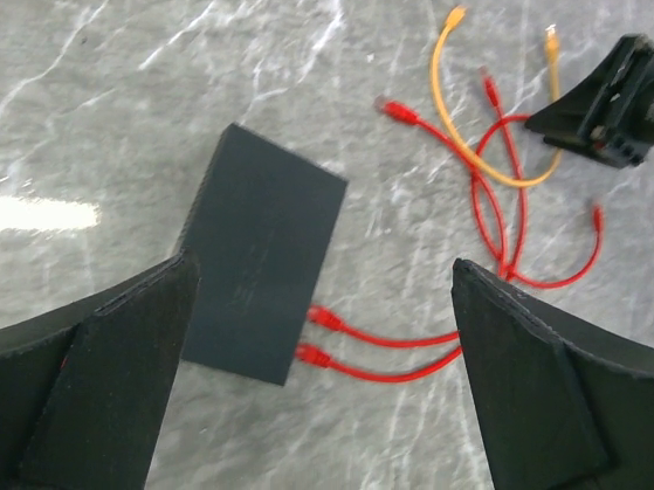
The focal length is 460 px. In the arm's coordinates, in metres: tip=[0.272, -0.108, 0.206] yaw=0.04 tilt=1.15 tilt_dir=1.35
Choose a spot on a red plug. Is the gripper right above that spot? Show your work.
Red plug: at (397, 110)
Spot straight below the gripper: (193, 285)
Offset right in the picture ≈ 0.162 m
Offset up in the picture ≈ 0.159 m
Picture right, in the arm's axes = (cos(yaw), sin(yaw)) = (cos(0.04), sin(0.04)) = (0.999, 0.040)
Picture up, in the arm's axes = (-sin(yaw), cos(yaw)) = (-0.040, 0.999)
Move = offset right × picture right + offset up × picture up = 0.162 × (0.999, 0.040) + 0.159 × (-0.040, 0.999) = (0.155, 0.165) m
New position = tip + move = (0.272, -0.108) + (0.155, 0.165) = (0.427, 0.057) m
Length of the move = √(0.155² + 0.165²) = 0.226 m
Lined up (within 0.02 m)? 0.226 ≥ 0.02, so no
